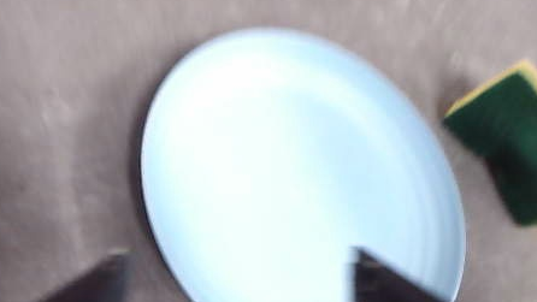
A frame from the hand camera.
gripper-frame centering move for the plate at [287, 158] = 27 millimeters right and 43 millimeters down
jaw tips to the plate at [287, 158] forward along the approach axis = 189 millimeters
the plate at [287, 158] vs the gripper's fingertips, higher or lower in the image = higher
